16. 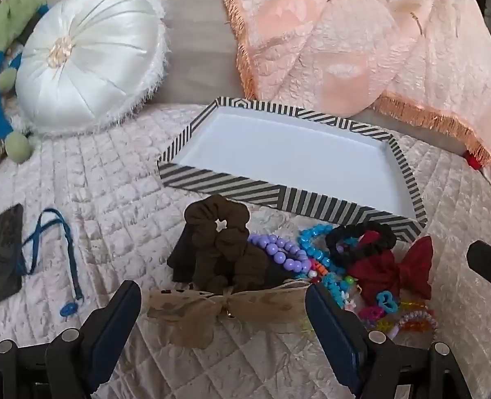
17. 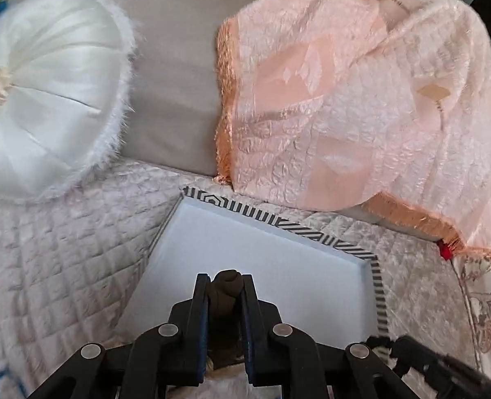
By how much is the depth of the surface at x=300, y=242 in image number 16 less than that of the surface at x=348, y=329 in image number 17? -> 5 centimetres
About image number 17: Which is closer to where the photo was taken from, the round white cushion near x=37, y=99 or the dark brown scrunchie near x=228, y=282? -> the dark brown scrunchie
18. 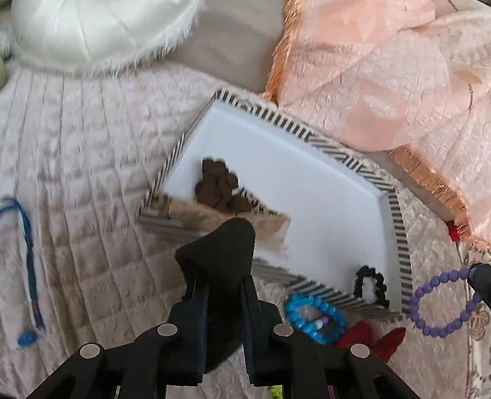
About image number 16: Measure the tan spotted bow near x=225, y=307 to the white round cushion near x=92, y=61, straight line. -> 48 centimetres
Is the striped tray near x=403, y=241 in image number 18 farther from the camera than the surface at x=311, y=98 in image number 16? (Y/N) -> N
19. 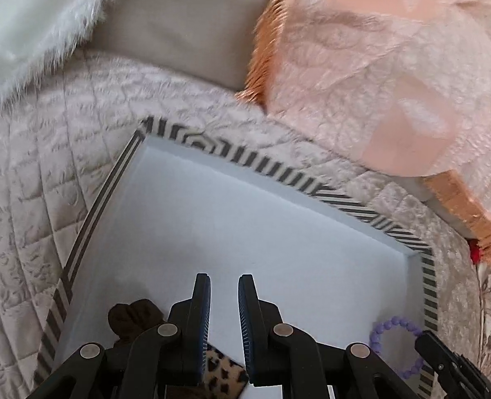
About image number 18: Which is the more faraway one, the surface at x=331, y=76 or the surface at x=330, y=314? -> the surface at x=331, y=76
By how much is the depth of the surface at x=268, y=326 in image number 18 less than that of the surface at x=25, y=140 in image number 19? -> 8 centimetres
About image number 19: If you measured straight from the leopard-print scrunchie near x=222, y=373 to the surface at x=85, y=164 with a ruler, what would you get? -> 18 centimetres
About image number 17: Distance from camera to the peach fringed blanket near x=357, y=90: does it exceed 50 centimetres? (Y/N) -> N
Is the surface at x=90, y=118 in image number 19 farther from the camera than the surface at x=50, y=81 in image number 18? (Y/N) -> N
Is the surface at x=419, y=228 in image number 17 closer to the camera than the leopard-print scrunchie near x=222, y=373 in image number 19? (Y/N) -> N
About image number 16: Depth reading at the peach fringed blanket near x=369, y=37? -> 40 centimetres
